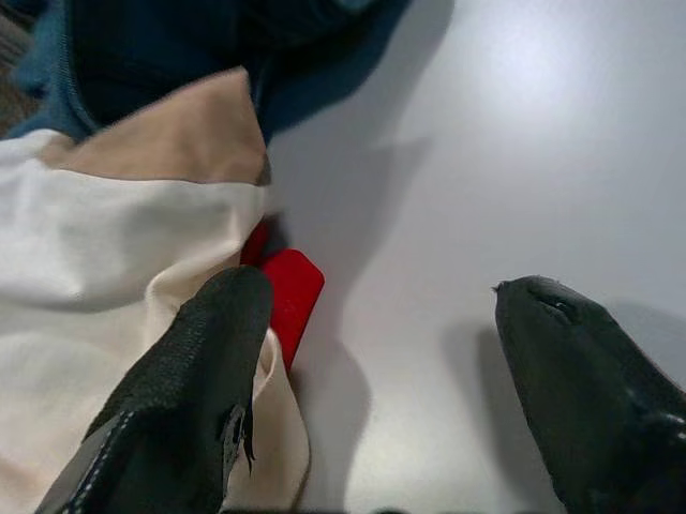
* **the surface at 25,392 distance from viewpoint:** 12.2 centimeters
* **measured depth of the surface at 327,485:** 11.5 centimeters
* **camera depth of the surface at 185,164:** 12.9 centimeters
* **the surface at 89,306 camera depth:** 12.8 centimeters
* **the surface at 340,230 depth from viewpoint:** 15.2 centimeters
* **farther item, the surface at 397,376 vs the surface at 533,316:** The surface at 397,376
